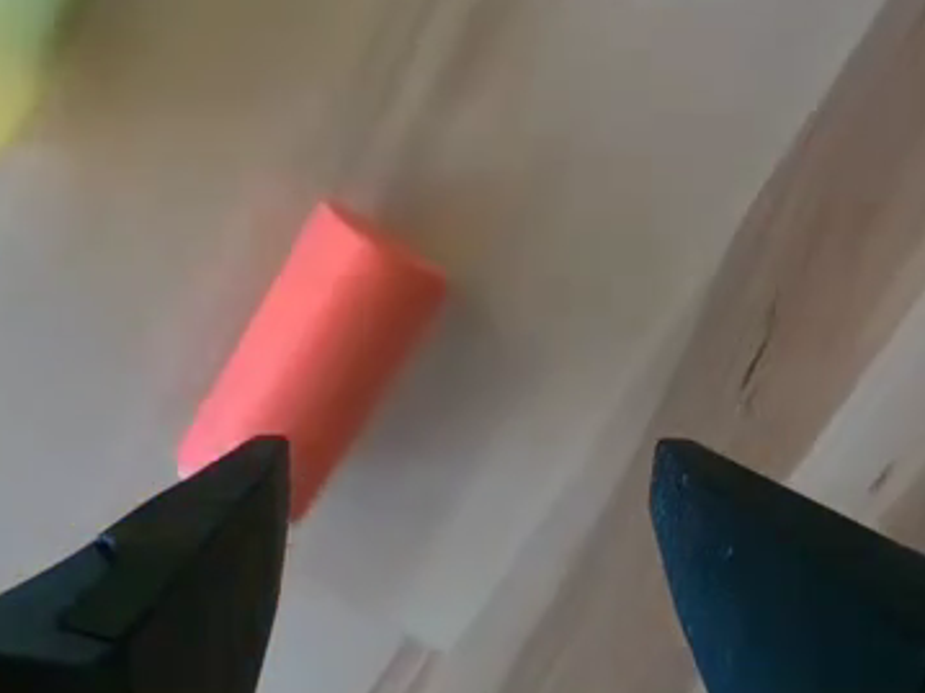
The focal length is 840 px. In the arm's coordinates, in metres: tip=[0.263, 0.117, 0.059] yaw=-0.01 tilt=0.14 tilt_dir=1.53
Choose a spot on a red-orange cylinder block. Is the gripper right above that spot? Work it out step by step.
Red-orange cylinder block: at (356, 297)
Where the gripper would land: (458, 356)
Gap right in the image ≈ -0.020 m
Gap up in the image ≈ 0.018 m
Image right, in the arm's axes = (cos(yaw), sin(yaw)) = (cos(-0.01), sin(-0.01)) = (1.000, -0.010)
Image up, in the arm's axes = (-sin(yaw), cos(yaw)) = (0.010, 1.000)
Move = gap right * image right + gap up * image up = -0.020 * (1.000, -0.010) + 0.018 * (0.010, 1.000) = (-0.020, 0.018) m
New position = tip + move = (0.263, 0.117) + (-0.020, 0.018) = (0.243, 0.135) m
Length of the move = sqrt((-0.020)^2 + 0.018^2) = 0.027 m
Lined up (within 0.02 m)? 0.027 >= 0.02, so no
